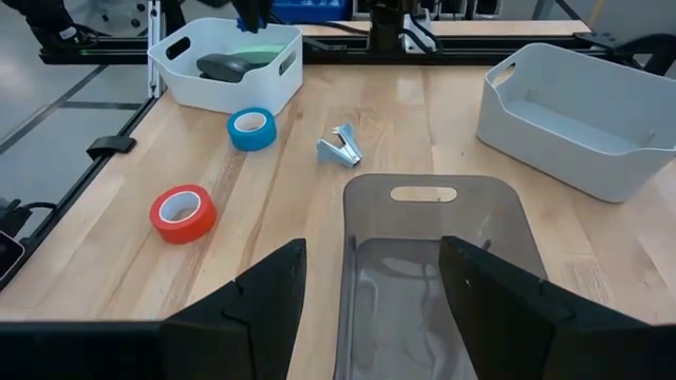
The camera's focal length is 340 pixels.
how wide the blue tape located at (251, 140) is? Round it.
6 cm wide.
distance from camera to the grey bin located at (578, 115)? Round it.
Somewhere near 45 cm.
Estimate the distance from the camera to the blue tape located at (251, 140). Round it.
About 44 cm from the camera.
